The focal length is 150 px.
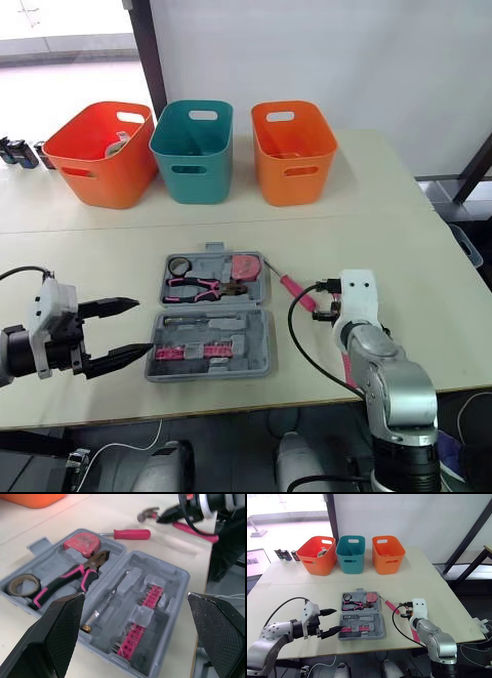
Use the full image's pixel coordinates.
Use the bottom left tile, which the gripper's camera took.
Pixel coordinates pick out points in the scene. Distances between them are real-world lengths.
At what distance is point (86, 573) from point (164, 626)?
0.472 ft

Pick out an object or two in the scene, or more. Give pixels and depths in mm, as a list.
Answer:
- metal rod (109,600): 225 mm
- pliers (76,576): 243 mm
- tape roll (23,585): 219 mm
- tool case (180,576): 275 mm
- tape measure (82,543): 284 mm

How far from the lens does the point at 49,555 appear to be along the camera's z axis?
26.4 cm

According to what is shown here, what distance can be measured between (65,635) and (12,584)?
198mm

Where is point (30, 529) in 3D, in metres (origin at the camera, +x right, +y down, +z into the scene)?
(-0.210, -0.127, 0.329)

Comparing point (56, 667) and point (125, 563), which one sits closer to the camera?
point (56, 667)

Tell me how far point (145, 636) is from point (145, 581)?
9.3 centimetres

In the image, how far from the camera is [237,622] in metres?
0.06

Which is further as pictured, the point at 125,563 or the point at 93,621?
the point at 125,563

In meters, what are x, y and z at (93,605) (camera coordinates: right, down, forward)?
(-0.042, 0.027, 0.207)

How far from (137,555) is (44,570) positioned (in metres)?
0.17

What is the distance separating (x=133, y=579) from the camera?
0.25 metres

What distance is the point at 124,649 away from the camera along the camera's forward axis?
177 mm

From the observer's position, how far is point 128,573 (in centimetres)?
25.7

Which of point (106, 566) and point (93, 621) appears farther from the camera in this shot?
point (106, 566)

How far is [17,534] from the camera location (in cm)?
31.2

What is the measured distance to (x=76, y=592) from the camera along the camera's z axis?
0.731 ft

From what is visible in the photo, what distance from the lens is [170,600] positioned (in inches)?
9.26
